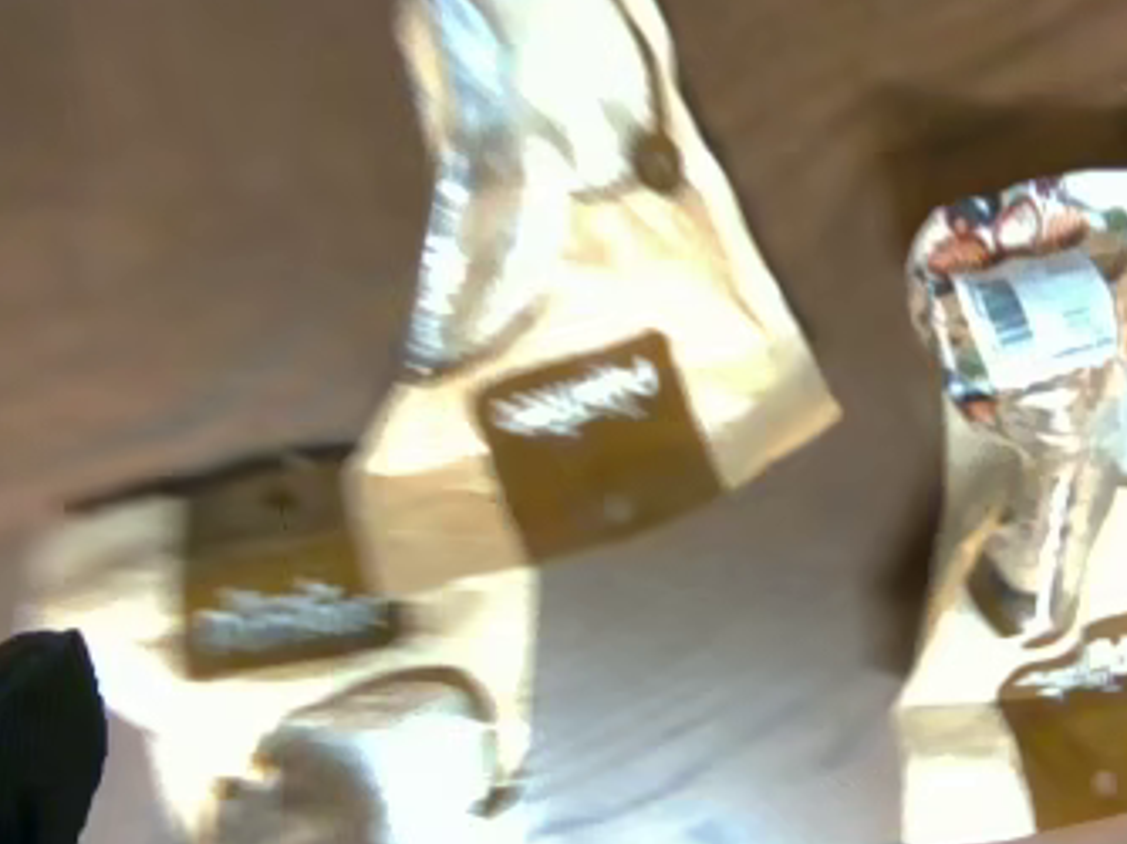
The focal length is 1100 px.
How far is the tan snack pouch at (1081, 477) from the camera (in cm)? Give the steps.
True size ≈ 21.9 cm
Edge pixels: (1072, 175), (1093, 819)
Size in pixels = √((1093 - 1072)² + (819 - 175)²) = 644 px
Depth = focal length × true size / size in pixels = 1100 × 21.9 / 644 = 37.4 cm
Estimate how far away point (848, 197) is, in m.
0.39
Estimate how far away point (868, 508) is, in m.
0.39
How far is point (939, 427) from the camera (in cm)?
39.2
